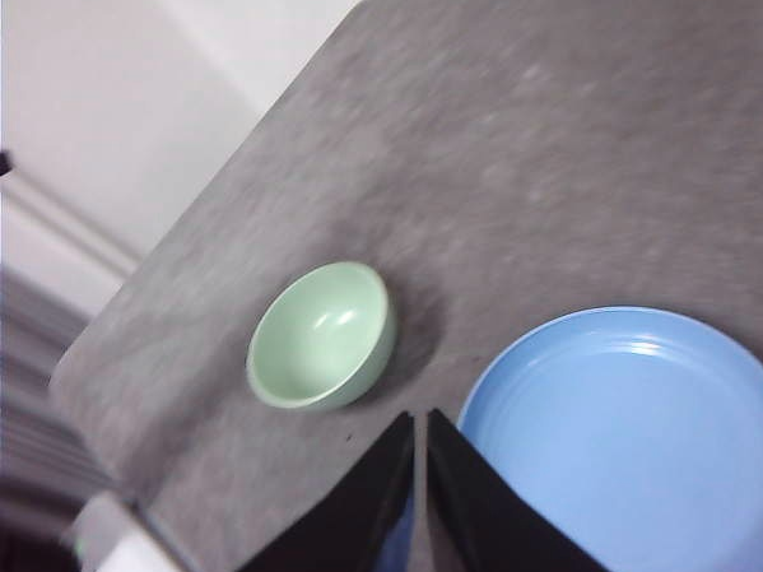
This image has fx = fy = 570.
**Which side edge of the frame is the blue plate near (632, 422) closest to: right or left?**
right

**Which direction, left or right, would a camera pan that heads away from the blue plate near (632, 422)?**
left

